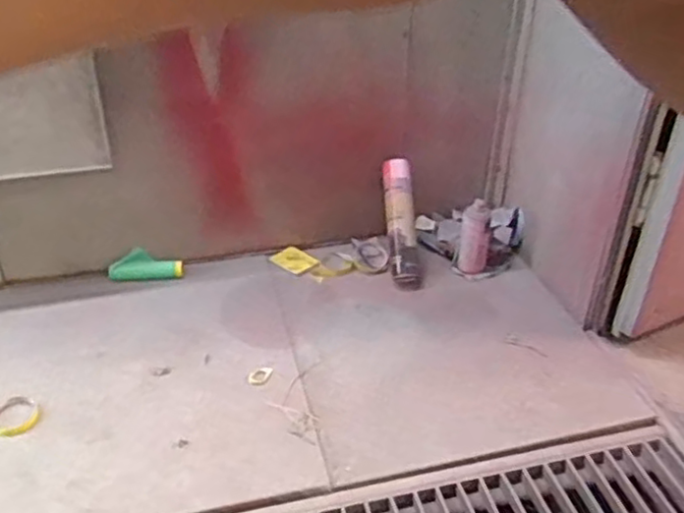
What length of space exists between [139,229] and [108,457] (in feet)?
1.811

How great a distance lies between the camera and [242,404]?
1.235 meters

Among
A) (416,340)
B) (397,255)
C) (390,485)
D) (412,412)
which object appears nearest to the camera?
(390,485)

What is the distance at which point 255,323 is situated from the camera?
1.402 m

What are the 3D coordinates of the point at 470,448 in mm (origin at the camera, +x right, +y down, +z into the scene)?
(217, 325, 1159)

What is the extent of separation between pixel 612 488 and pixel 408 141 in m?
0.816

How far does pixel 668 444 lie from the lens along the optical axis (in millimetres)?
1165

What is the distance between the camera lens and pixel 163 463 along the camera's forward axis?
1.124 metres

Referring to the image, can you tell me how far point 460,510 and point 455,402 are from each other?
20.9cm

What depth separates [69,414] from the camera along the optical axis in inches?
47.63

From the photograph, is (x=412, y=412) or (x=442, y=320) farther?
(x=442, y=320)

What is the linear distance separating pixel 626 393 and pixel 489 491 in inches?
13.72

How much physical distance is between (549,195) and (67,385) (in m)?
1.099

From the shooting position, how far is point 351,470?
3.664 ft

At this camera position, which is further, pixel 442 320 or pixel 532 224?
pixel 532 224

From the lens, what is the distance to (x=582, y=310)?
1.396 meters

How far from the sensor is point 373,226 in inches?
64.65

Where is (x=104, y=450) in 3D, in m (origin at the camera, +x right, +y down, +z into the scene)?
(-0.398, 0.325, 1.147)

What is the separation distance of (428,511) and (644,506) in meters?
0.349

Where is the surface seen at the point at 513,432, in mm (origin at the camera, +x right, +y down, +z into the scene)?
(299, 307, 1192)

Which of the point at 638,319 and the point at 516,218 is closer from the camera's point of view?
the point at 638,319

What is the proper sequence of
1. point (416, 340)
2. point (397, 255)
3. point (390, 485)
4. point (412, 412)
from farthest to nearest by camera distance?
1. point (397, 255)
2. point (416, 340)
3. point (412, 412)
4. point (390, 485)

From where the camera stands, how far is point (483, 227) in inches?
58.39
